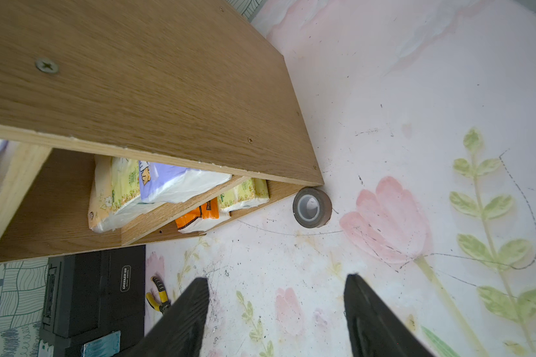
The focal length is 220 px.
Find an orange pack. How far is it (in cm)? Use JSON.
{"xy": [207, 211], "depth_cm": 39.9}
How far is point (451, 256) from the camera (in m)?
0.25
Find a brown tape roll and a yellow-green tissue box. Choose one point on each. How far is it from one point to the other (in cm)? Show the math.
Brown tape roll: pixel (310, 203), depth ≈ 33.7 cm
Yellow-green tissue box: pixel (248, 195), depth ≈ 35.9 cm
Difference across the image ≈ 10.0 cm
Depth difference = 35.9 − 33.7 = 2.2 cm
Distance = √(difference across the image² + depth difference²) = √(10.0² + 2.2²) = 10.2 cm
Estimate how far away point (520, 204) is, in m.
0.22
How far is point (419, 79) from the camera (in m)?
0.29
